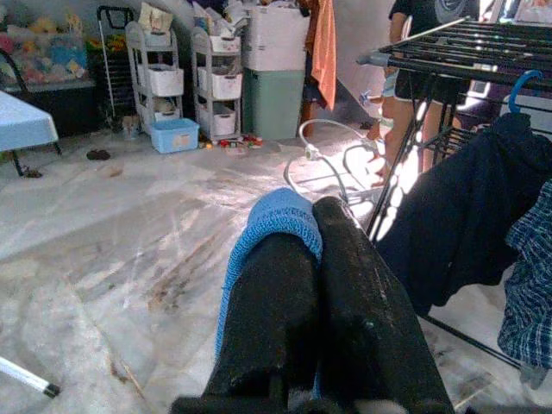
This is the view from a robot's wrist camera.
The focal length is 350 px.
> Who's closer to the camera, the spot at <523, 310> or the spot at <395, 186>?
The spot at <523, 310>.
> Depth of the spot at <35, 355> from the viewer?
95.1 cm.
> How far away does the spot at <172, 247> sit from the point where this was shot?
140.1 cm.
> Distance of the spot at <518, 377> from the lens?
102.3 cm.
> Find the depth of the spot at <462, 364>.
104.3 cm.
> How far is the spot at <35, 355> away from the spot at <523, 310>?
115.5 cm.
